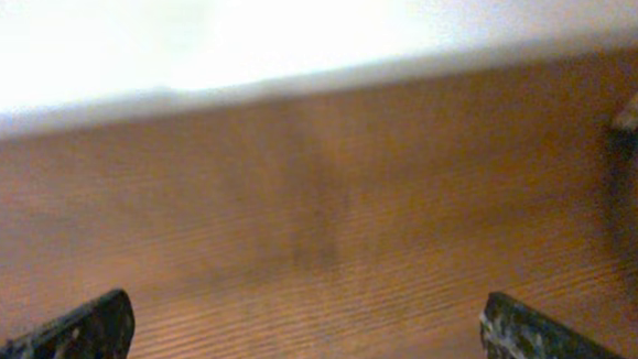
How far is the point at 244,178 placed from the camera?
0.18 m

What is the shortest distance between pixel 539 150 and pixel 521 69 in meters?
0.06

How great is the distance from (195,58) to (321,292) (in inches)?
5.20

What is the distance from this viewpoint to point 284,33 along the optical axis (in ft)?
0.64

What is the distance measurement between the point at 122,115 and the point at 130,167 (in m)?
0.03

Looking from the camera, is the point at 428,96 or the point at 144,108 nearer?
the point at 144,108

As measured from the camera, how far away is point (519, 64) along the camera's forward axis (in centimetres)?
23.2

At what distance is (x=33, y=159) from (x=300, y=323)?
5.99 inches

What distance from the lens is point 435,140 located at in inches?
7.97

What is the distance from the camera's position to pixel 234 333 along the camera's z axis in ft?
0.50

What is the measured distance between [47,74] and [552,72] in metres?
0.29

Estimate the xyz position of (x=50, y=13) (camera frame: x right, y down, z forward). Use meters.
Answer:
(-0.143, -0.089, 0.185)

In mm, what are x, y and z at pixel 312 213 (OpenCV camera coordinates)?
(-3, 17, 178)

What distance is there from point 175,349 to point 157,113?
0.383ft

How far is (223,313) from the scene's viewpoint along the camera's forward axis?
0.16 m

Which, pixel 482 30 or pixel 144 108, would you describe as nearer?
pixel 144 108

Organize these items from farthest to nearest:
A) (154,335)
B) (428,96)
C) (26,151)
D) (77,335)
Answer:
(428,96), (26,151), (154,335), (77,335)

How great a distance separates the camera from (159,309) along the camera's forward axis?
0.502 feet

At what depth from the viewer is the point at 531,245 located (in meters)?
0.19

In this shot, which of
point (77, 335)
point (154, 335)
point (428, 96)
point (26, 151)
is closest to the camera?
point (77, 335)

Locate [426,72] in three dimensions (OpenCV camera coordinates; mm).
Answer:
(66, -66, 220)

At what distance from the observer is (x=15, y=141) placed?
0.17 m

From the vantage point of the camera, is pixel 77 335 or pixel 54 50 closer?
pixel 77 335
